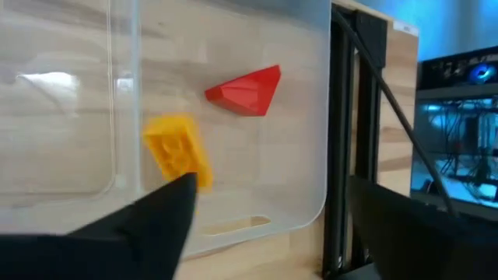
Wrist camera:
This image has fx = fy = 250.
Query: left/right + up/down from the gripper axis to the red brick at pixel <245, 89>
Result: 0.5 inches to the left and 0.9 inches up
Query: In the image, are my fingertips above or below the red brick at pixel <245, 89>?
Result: Below
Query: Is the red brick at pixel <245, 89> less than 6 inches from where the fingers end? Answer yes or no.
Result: Yes
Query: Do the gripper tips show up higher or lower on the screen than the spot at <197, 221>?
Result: Higher
